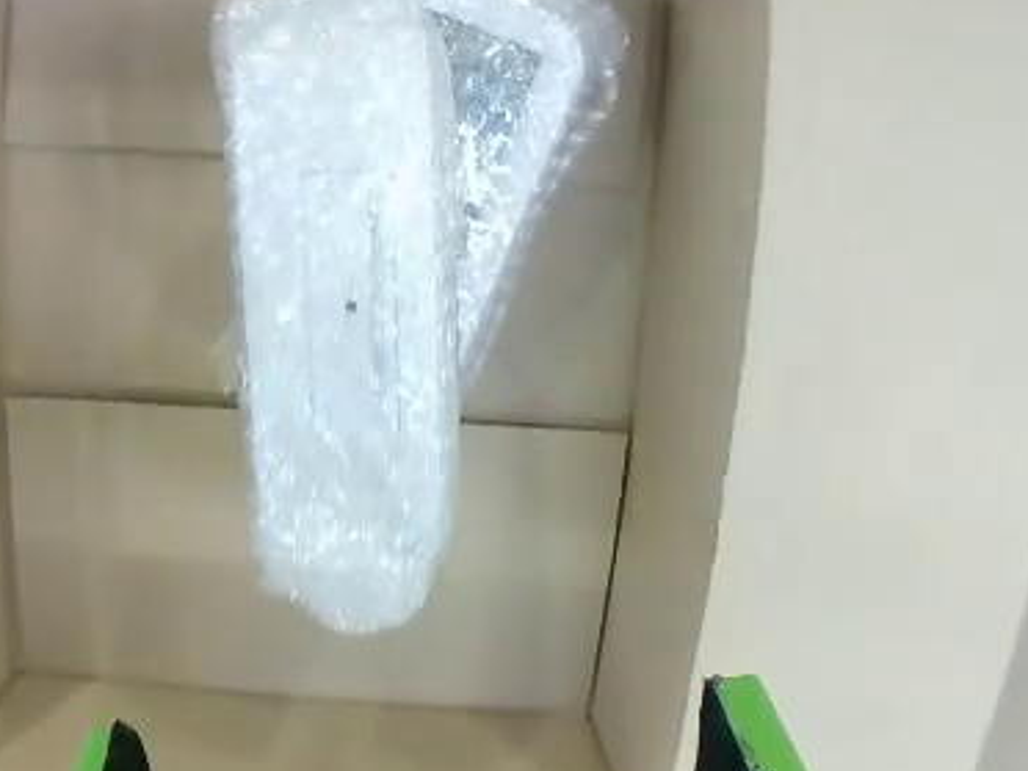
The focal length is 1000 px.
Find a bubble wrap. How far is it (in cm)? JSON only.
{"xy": [327, 51], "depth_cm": 22.1}
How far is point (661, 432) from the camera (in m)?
0.340
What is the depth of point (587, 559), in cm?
39.1
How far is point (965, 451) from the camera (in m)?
0.271
